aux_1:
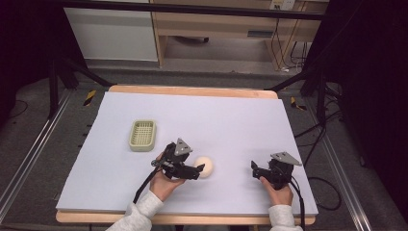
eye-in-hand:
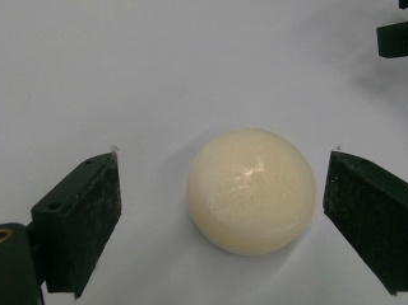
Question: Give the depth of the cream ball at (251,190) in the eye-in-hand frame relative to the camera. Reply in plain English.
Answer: Its depth is about 0.133 metres.

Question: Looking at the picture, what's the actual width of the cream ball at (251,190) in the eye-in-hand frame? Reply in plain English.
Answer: Something like 0.064 metres.

